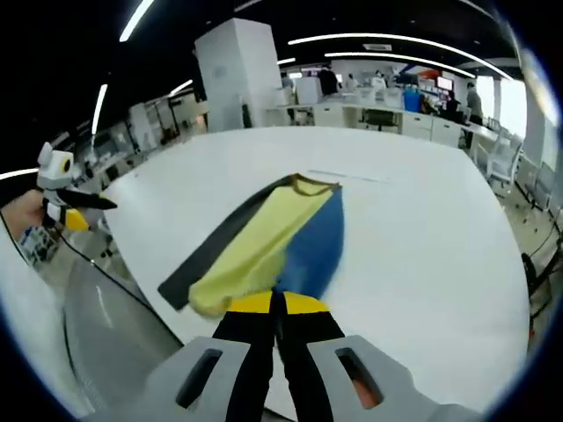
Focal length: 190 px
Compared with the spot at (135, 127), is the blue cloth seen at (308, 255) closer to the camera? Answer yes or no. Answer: Yes
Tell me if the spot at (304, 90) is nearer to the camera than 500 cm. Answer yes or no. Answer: Yes
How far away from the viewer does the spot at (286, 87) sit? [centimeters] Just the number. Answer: 231.3
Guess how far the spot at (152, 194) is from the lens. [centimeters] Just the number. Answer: 70.4
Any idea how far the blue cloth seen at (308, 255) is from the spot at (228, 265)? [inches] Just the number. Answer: 5.3
